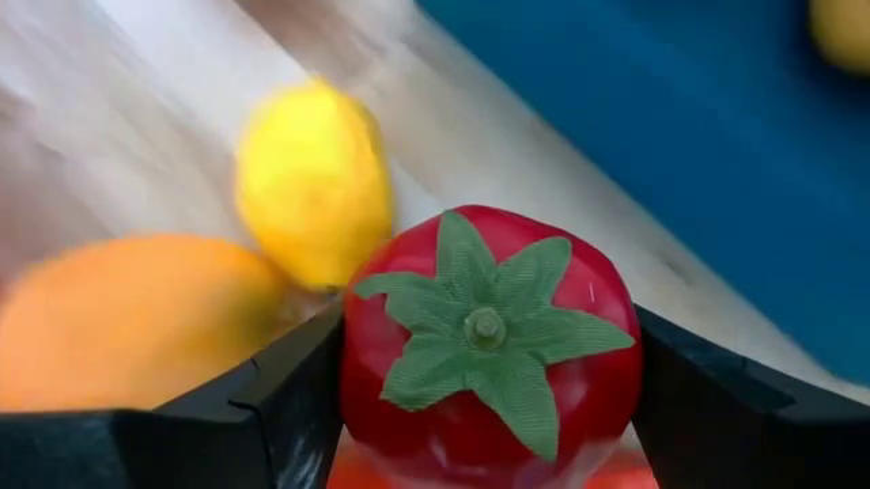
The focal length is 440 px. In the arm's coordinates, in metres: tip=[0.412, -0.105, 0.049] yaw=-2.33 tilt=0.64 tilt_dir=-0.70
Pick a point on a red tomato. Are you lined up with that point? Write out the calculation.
Red tomato: pixel (442, 440)
Where the gripper would land, going straight down: (484, 324)
Offset right in the image ≈ -0.010 m
Offset up in the image ≈ -0.023 m
Image right, in the arm's axes = (cos(yaw), sin(yaw)) = (cos(-2.33), sin(-2.33)) = (-0.688, -0.725)
Image up, in the arm's axes = (-sin(yaw), cos(yaw)) = (0.725, -0.688)
Move = offset right · image right + offset up · image up = -0.010 · (-0.688, -0.725) + (-0.023) · (0.725, -0.688) = (-0.010, 0.023) m
Goal = tip + move = (0.412, -0.105) + (-0.010, 0.023) = (0.402, -0.082) m
Length of the move = √((-0.010)² + 0.023²) = 0.025 m
Lined up (within 0.02 m)? 0.025 ≥ 0.02, so no
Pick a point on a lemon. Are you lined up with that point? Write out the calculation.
Lemon: pixel (313, 177)
Where the gripper would land, going straight down: (484, 324)
Offset right in the image ≈ -0.049 m
Offset up in the image ≈ 0.043 m
Image right, in the arm's axes = (cos(yaw), sin(yaw)) = (cos(-2.33), sin(-2.33)) = (-0.688, -0.725)
Image up, in the arm's axes = (-sin(yaw), cos(yaw)) = (0.725, -0.688)
Move = offset right · image right + offset up · image up = -0.049 · (-0.688, -0.725) + 0.043 · (0.725, -0.688) = (0.065, 0.006) m
Goal = tip + move = (0.412, -0.105) + (0.065, 0.006) = (0.477, -0.099) m
Length of the move = √(0.065² + 0.006²) = 0.065 m
Lined up (within 0.02 m)? 0.065 ≥ 0.02, so no
